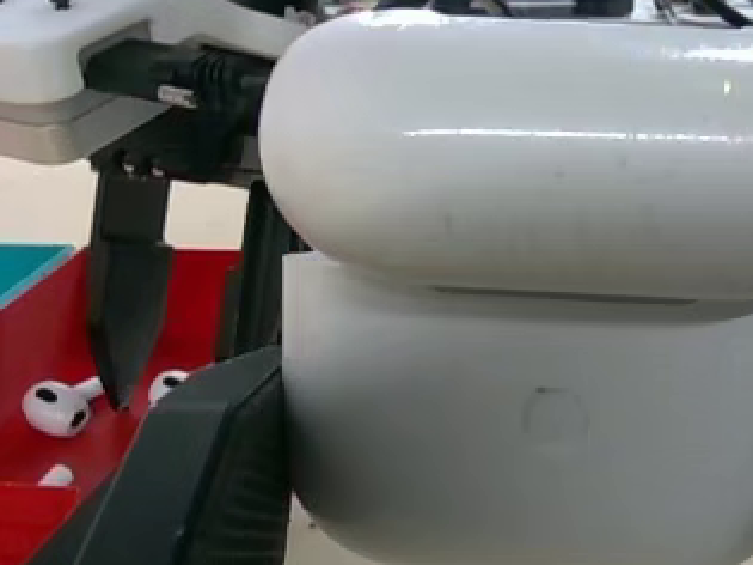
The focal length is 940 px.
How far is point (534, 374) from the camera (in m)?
0.080
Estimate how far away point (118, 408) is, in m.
0.286
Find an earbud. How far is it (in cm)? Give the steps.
Position in the image: (56, 408)
Endpoints: (22, 411), (89, 407)
Size in pixels = √((89 - 22)² + (411 - 407)²) = 67 px
Physical size ≈ 2.1 cm
Distance = focal length · physical size / size in pixels = 940 · 2.1 / 67 = 29.5 cm
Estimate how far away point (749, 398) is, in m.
0.080
